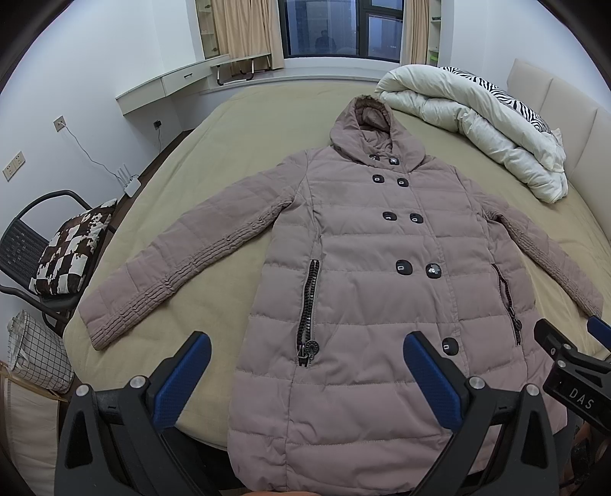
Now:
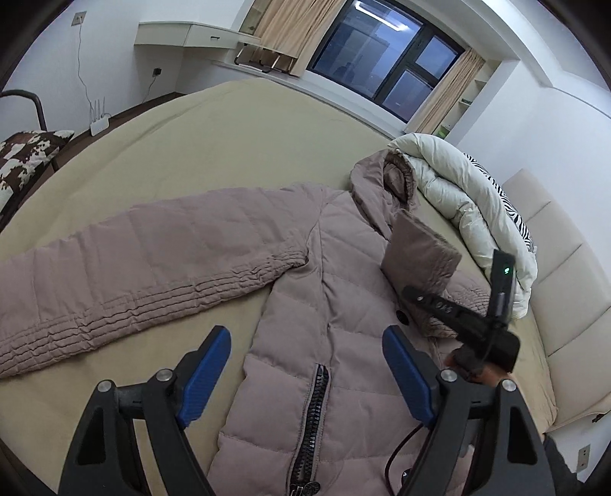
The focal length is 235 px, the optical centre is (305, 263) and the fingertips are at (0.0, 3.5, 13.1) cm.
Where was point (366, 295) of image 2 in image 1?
[350, 209]
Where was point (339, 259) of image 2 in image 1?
[325, 193]
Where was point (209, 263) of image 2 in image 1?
[233, 225]
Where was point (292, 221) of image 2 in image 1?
[285, 182]
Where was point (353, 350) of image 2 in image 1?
[339, 244]
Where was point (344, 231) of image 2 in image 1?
[328, 173]
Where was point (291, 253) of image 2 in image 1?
[282, 200]
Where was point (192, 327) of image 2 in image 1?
[229, 261]
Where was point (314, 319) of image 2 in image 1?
[304, 233]
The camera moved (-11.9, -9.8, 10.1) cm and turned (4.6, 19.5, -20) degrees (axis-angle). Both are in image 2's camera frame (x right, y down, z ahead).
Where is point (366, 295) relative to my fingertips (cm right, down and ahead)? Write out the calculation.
Match in image 1: (350, 209)
Lens distortion: small
With the camera's turn undone = (350, 209) rotated by (-4.6, -19.5, 20) degrees = (283, 233)
Shift in x = 283 − 366 = -83 px
Pixels from centre = 283 − 305 = -22 px
Depth = (focal length × move right − pixels from centre × move ahead) / shift = (235 × (-11.9) − (-22) × 10.1) / (-83) = (-2796.5 − (-222.2)) / (-83) = -2574.3 / (-83) = 31.0 cm
Right of the camera ≈ 8.3 cm
Down from the camera ≈ 4.3 cm
Offset = (right, down, depth) − fingertips = (8.3, 4.3, 31.0) − (0.0, 3.5, 13.1) = (8.3, 0.8, 17.9) cm
Between the fingers? no
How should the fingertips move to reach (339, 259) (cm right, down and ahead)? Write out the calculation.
Match in image 1: (325, 193)
Lens distortion: small
With the camera's turn undone = (325, 193) rotated by (-4.6, -19.5, 20) degrees = (265, 209)
Shift in x = 265 − 339 = -74 px
Pixels from centre = 265 − 305 = -40 px
Depth = (focal length × move right − pixels from centre × move ahead) / shift = (235 × (-11.9) − (-40) × 10.1) / (-74) = (-2796.5 − (-404)) / (-74) = -2392.5 / (-74) = 32.3 cm
Right of the camera = (x − centre x) × depth / focal length = (339 − 305) × 32.3 / 235 = 4.7 cm
Down from the camera = (y − centre y) × depth / focal length = (259 − 263) × 32.3 / 235 = -0.5 cm
Offset = (right, down, depth) − fingertips = (4.7, -0.5, 32.3) − (0.0, 3.5, 13.1) = (4.7, -4.0, 19.2) cm
Between the fingers? no
